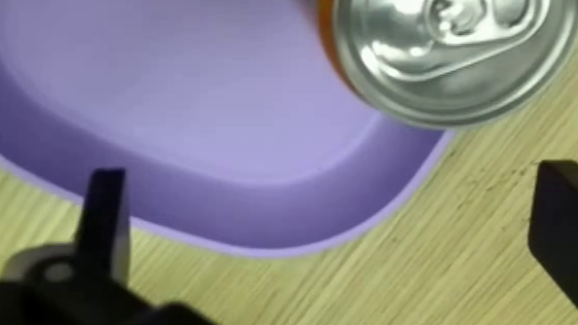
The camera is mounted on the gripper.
Question: How far is the purple tray located at x=164, y=87 away from point x=320, y=193?
Options: 52 millimeters | 73 millimeters
Answer: 73 millimeters

Question: Is the camera more than 140 millimeters away from the purple tray located at x=164, y=87?
Options: No | Yes
Answer: Yes

Question: Find the difference in distance from the camera, point x=163, y=11 versus point x=560, y=161.
Options: 104 millimeters | 193 millimeters
Answer: 104 millimeters

